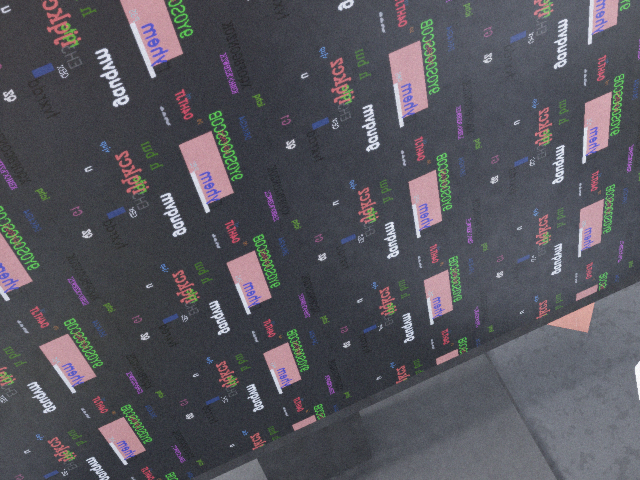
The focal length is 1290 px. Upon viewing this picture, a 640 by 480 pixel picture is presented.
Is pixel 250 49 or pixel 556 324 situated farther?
pixel 556 324

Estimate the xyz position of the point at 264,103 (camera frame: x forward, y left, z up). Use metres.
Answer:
(0.410, 0.018, 0.043)

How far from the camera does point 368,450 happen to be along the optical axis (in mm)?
676

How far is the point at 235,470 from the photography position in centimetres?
69.4

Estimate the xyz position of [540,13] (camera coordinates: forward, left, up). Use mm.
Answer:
(431, -74, 76)

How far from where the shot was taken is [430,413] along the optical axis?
695mm

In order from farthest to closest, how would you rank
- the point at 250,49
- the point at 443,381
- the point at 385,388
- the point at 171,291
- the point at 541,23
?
the point at 443,381 → the point at 385,388 → the point at 171,291 → the point at 541,23 → the point at 250,49

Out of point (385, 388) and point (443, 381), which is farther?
point (443, 381)

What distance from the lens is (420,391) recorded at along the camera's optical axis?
0.702 metres

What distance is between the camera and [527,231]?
0.543 m

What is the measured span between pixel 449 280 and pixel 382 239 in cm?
5.9

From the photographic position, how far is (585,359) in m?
0.709

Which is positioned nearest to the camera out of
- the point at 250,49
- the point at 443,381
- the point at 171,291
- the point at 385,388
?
the point at 250,49

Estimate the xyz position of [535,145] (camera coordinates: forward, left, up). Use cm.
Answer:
(49.3, -8.2, 3.6)

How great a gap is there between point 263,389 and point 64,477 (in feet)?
0.301

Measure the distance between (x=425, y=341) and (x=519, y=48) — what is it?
181 millimetres

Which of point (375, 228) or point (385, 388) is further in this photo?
point (385, 388)

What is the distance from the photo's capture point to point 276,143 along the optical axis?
428mm

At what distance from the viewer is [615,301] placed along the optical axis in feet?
2.378

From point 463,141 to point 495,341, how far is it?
0.552 ft

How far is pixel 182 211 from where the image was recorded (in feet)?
1.430

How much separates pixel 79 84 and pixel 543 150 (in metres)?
0.202

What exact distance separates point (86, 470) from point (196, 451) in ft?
0.171
